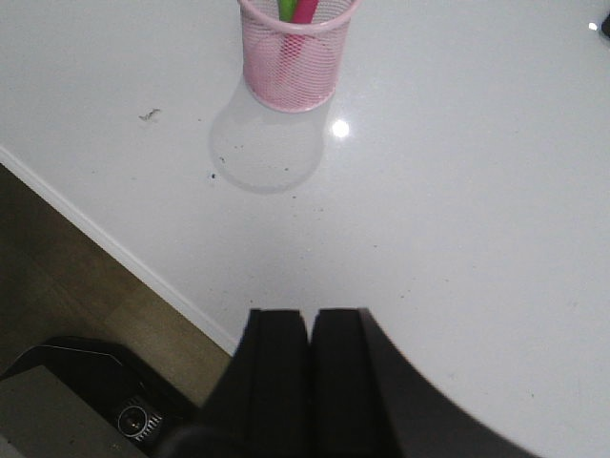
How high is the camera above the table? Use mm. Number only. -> 336
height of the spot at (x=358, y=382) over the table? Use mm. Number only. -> 241
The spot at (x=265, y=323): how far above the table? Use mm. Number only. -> 226
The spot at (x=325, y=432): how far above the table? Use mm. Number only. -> 251
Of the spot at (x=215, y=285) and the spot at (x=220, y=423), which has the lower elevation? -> spot at (x=215, y=285)
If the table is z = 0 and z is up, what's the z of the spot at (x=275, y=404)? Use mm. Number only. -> 247
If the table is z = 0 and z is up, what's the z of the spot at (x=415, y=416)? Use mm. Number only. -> 254
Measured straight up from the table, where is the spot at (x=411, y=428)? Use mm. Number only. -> 256
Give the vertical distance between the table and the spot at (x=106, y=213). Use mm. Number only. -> 0
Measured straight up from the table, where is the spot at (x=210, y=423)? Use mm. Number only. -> 250
